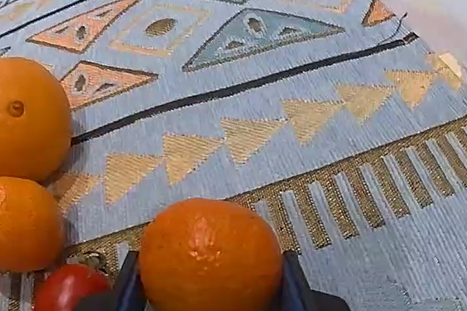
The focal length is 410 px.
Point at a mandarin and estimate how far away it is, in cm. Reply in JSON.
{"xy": [208, 264], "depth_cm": 9.7}
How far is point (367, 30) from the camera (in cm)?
19.9
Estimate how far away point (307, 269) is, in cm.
12.8
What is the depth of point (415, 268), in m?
0.12
